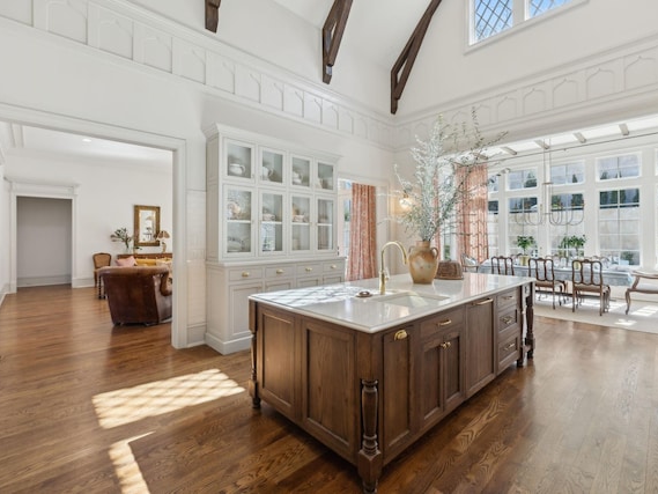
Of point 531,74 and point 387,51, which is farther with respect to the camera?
point 387,51

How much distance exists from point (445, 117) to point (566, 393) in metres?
4.59

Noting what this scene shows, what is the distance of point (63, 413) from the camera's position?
2323 mm

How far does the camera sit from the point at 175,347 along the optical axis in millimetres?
3743

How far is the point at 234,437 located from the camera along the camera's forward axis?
2037mm

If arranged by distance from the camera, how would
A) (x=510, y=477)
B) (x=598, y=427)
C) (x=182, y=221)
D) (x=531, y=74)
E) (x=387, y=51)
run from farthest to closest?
(x=387, y=51)
(x=531, y=74)
(x=182, y=221)
(x=598, y=427)
(x=510, y=477)

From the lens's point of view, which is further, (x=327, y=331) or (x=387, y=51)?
(x=387, y=51)

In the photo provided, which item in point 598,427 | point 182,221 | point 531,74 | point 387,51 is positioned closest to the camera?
point 598,427

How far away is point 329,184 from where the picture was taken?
4668 millimetres

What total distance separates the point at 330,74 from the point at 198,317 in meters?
4.02

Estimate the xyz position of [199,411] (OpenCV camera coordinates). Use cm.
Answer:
(-92, 117, 236)

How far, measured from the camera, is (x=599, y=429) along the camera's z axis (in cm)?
208

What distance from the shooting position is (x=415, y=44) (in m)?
5.95

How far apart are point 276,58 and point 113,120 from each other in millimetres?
2325

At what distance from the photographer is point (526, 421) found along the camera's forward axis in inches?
86.2

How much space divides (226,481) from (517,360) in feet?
8.97

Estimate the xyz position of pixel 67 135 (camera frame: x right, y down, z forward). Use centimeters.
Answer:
(-497, -212, 630)

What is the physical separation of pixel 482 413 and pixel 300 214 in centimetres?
300

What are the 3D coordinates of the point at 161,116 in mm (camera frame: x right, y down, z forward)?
(-1795, -1402, 3538)

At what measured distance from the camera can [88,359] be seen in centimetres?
334

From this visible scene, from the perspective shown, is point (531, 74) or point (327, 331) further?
point (531, 74)

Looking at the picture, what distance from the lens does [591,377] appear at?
284 centimetres

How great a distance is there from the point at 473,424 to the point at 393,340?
1.07 meters
